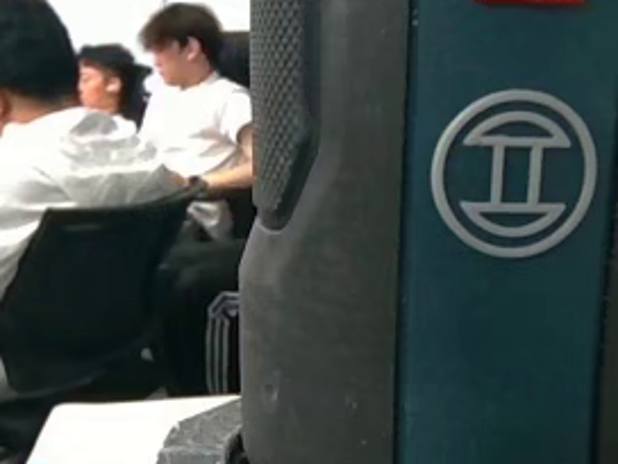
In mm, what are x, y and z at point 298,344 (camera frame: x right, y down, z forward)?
(-1, 9, 67)

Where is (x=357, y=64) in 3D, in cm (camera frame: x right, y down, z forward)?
(0.3, -1.1, 6.3)

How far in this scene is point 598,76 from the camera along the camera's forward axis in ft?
0.201

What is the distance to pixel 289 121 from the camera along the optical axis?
2.61 inches

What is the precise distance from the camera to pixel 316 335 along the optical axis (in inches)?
2.61

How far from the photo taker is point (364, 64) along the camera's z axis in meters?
0.063

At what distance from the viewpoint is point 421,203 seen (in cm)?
6.2

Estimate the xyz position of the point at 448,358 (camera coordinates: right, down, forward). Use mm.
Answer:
(10, 9, 63)

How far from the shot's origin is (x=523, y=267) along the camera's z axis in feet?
0.204

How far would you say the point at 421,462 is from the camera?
6.5 centimetres

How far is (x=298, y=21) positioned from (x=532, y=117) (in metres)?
0.018

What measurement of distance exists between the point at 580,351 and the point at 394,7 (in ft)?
0.091

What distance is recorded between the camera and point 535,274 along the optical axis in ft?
0.204

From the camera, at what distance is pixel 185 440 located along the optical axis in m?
0.075
